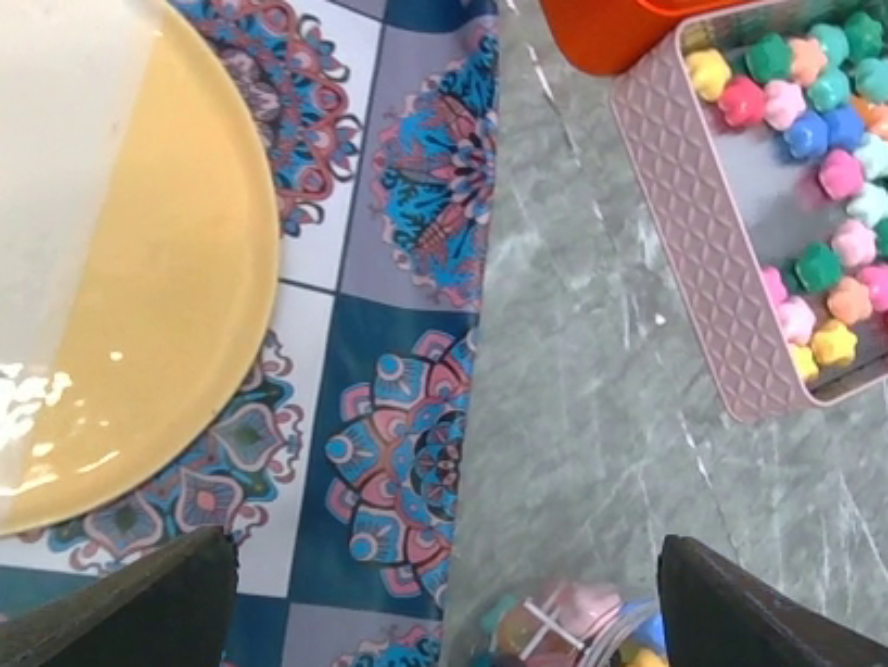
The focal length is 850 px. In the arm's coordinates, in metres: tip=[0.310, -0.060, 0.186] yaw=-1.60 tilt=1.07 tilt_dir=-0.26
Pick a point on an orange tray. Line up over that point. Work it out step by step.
Orange tray: pixel (604, 11)
Where the gripper would land: (279, 562)
Error right in the image ~ 0.116 m
Error up in the image ~ 0.227 m
Image right, in the arm's axes = (cos(yaw), sin(yaw)) = (cos(-1.60), sin(-1.60)) = (-0.029, -1.000)
Image up, in the arm's axes = (-sin(yaw), cos(yaw)) = (1.000, -0.029)
Move = error right * image right + error up * image up = 0.116 * (-0.029, -1.000) + 0.227 * (1.000, -0.029) = (0.224, -0.123) m
Goal = tip + move = (0.310, -0.060) + (0.224, -0.123) = (0.534, -0.183) m
Distance to move = sqrt(0.224**2 + (-0.123)**2) = 0.256 m
Lined up to begin with (within 0.02 m)? 0.256 >= 0.02, so no
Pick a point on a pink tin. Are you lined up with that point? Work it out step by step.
Pink tin: pixel (734, 207)
Where the gripper would land: (279, 562)
Error right in the image ~ 0.168 m
Error up in the image ~ 0.145 m
Image right, in the arm's axes = (cos(yaw), sin(yaw)) = (cos(-1.60), sin(-1.60)) = (-0.029, -1.000)
Image up, in the arm's axes = (-sin(yaw), cos(yaw)) = (1.000, -0.029)
Move = error right * image right + error up * image up = 0.168 * (-0.029, -1.000) + 0.145 * (1.000, -0.029) = (0.140, -0.172) m
Goal = tip + move = (0.310, -0.060) + (0.140, -0.172) = (0.450, -0.232) m
Distance to move = sqrt(0.140**2 + (-0.172)**2) = 0.222 m
Lined up (within 0.02 m)? 0.222 >= 0.02, so no
